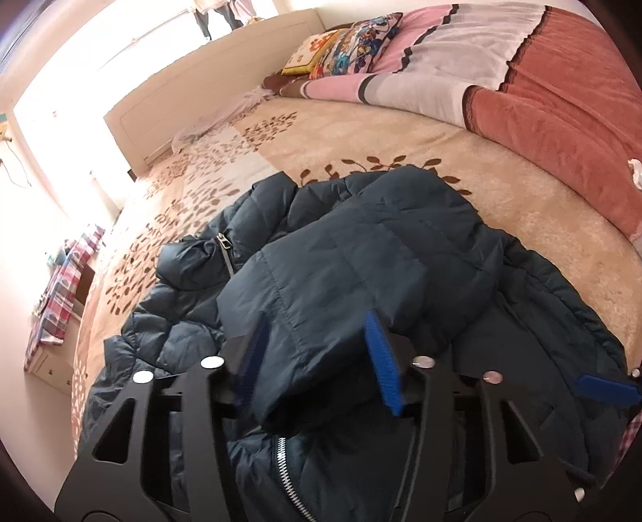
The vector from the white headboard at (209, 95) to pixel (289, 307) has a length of 1.752 meters.
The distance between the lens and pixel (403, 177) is 0.265 meters.
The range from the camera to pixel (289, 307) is 0.168 meters.
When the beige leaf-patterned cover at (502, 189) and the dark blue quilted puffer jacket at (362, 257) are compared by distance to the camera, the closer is the dark blue quilted puffer jacket.
